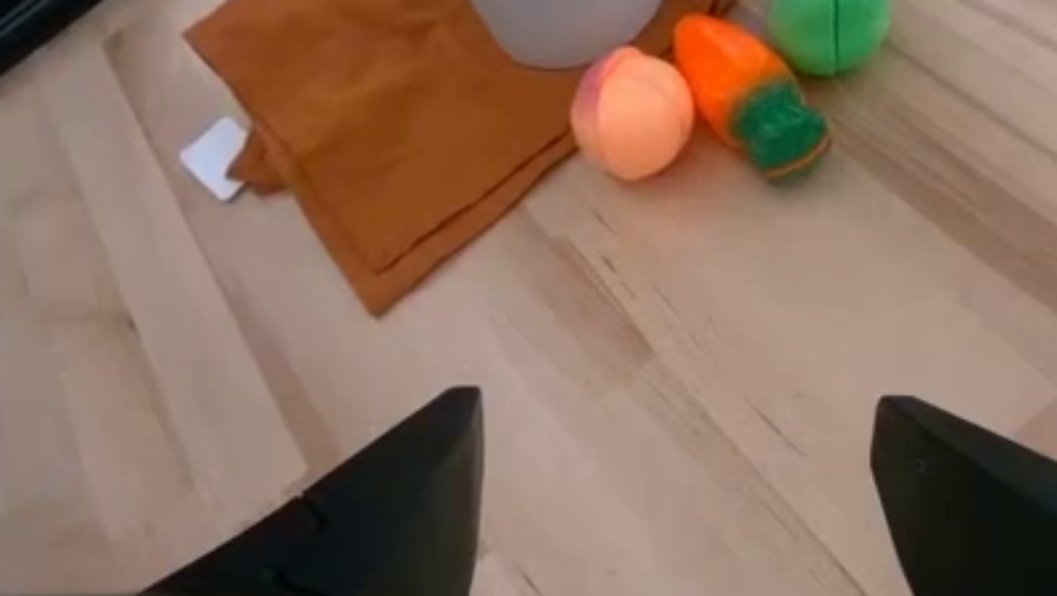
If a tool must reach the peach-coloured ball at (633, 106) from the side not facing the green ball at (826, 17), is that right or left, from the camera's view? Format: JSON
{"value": "left"}

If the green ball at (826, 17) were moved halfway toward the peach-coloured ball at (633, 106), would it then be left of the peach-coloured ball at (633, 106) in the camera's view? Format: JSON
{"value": "no"}

